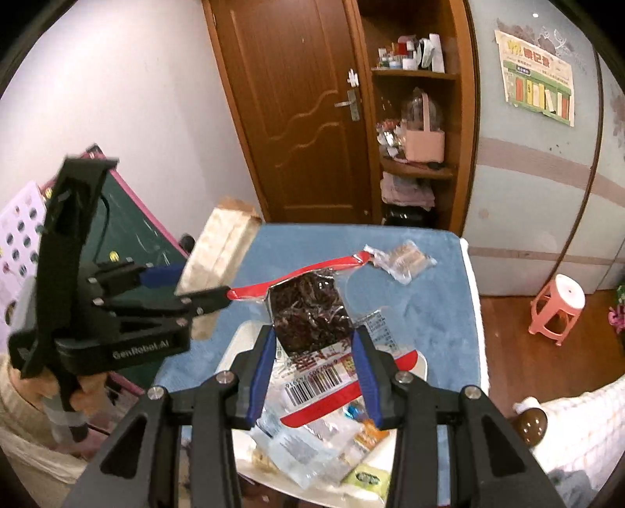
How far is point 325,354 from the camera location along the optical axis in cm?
10.9

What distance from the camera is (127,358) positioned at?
87 mm

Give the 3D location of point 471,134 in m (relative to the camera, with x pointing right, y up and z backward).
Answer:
(0.544, 0.463, -0.585)

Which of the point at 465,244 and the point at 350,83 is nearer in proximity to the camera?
the point at 465,244

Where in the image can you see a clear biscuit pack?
(402,258)

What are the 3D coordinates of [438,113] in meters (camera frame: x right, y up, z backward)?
(0.501, 0.621, -0.708)

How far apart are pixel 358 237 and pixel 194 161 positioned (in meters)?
0.988

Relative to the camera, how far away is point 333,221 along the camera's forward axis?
1772 millimetres

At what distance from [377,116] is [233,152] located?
36.62 inches

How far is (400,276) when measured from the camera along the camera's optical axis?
1.624 feet

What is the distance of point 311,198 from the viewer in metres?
1.676

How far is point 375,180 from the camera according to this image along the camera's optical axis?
4.757ft

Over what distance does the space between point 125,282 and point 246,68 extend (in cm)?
155.6

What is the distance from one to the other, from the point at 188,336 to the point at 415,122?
40.87 inches

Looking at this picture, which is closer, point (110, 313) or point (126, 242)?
point (110, 313)

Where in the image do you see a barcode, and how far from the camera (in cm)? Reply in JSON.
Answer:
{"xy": [314, 385], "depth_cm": 11.1}

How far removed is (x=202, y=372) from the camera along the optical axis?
0.430 meters

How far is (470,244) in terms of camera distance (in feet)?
3.064

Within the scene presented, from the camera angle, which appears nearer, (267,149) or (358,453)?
(358,453)
